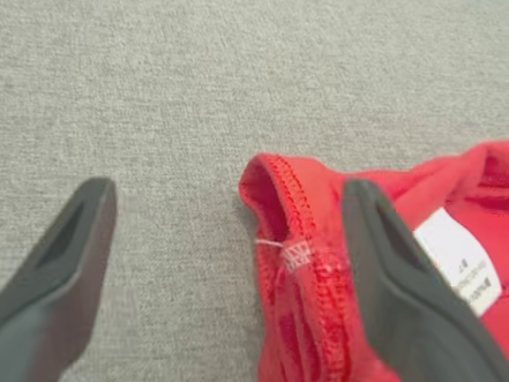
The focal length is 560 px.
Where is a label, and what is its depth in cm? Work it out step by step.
Position in the image: (449, 244)
Edges: (428, 217), (494, 301)
Span in pixels = sqrt((494 - 428)^2 + (301 - 217)^2) = 107 px
Physical span ≈ 3.0 cm
Distance = focal length * physical span / span in pixels = 560 * 3.0 / 107 = 15.7 cm
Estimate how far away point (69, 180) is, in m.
0.18
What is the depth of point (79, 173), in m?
0.18
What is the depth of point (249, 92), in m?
0.24
